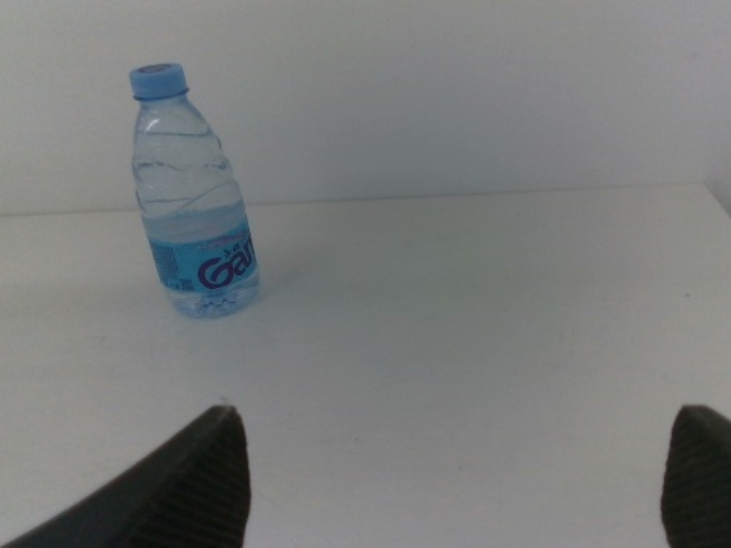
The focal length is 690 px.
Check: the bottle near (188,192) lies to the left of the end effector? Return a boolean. true
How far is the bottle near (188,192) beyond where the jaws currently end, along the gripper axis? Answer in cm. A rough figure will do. 33 centimeters
